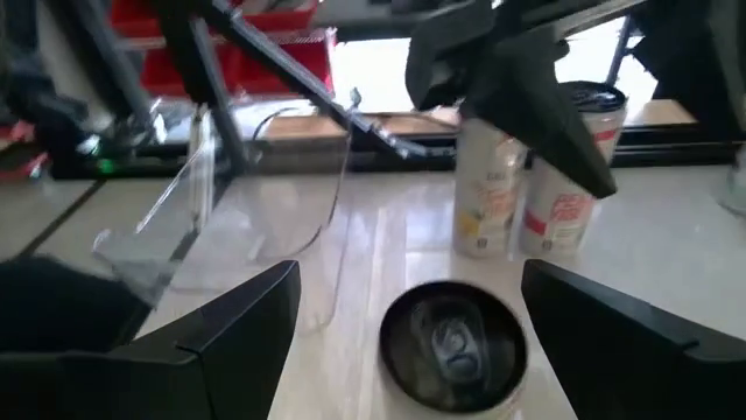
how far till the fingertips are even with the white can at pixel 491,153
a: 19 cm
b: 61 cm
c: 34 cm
a: 19 cm
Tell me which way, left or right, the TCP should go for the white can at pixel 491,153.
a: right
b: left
a: right
